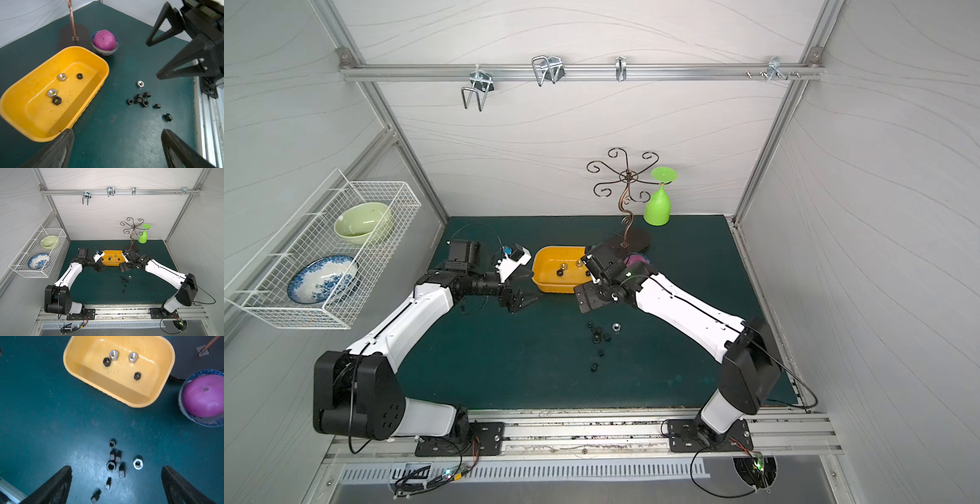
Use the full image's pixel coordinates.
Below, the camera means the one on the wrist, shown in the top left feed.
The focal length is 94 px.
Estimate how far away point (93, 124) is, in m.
0.26
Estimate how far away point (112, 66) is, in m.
0.38
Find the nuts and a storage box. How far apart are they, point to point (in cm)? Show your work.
Nuts: at (54, 91), depth: about 27.9 cm
Storage box: at (42, 113), depth: about 25.0 cm
Gap in the image plane: about 5.4 cm
Depth gap = 27.9 - 25.0 = 2.9 cm
Total distance = sqrt(gap in the image plane^2 + depth gap^2) = sqrt(5.4^2 + 2.9^2) = 6.1 cm
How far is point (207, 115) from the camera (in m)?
0.35
